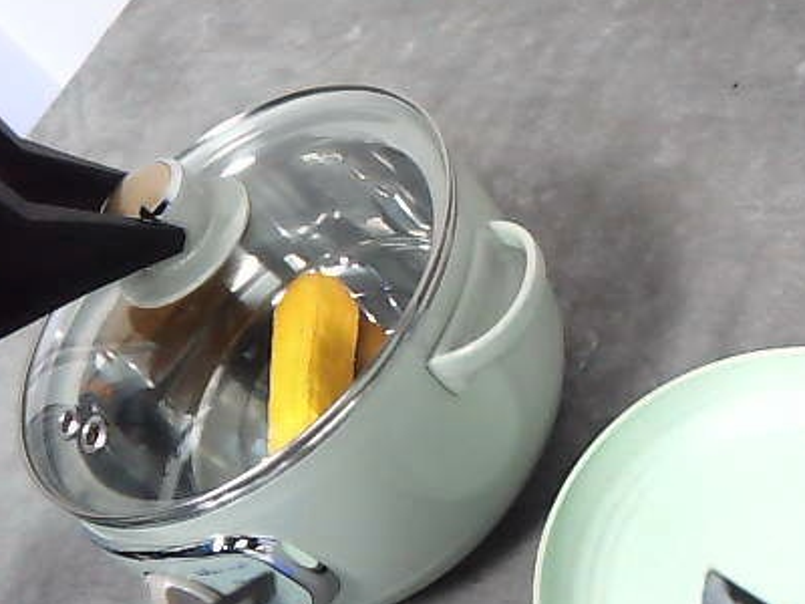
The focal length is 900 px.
Forward gap along the gripper's pointing direction between gripper tips and the yellow corn at (x=312, y=357)? Reply in plain English. -> It's 11.9 inches.
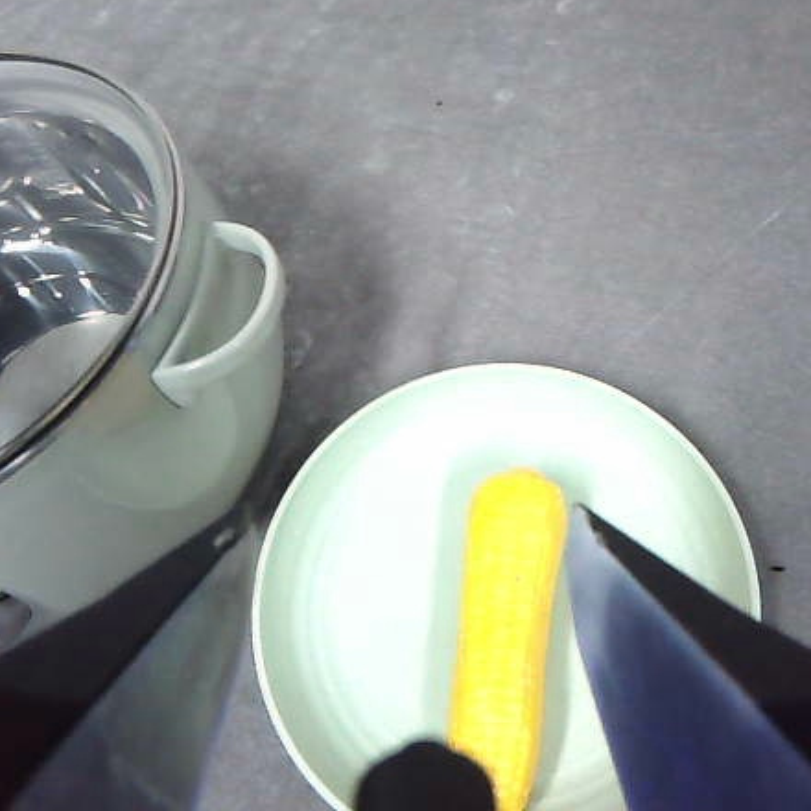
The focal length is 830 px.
Forward gap along the gripper's pointing direction between gripper tips and the corn? Reply in plain English. -> It's 5.3 inches.
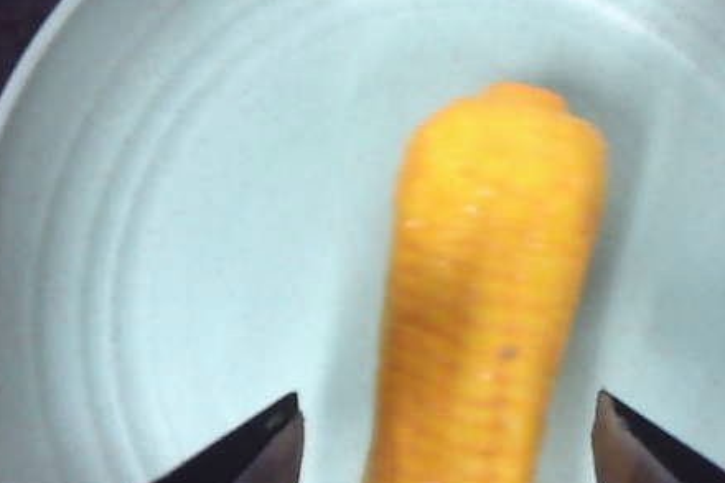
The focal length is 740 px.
Forward gap along the gripper's pointing direction between gripper tips and the plate at (x=107, y=205)? Reply in plain English. -> It's 1.8 inches.
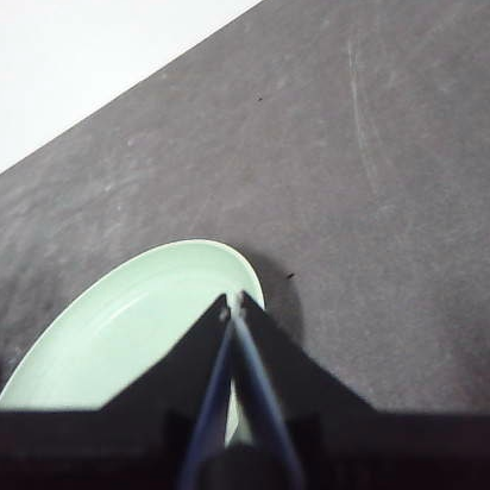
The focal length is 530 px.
Forward gap along the gripper's pointing direction between gripper tips and the plate at (x=131, y=335)? Reply in plain English. -> It's 7.0 inches.
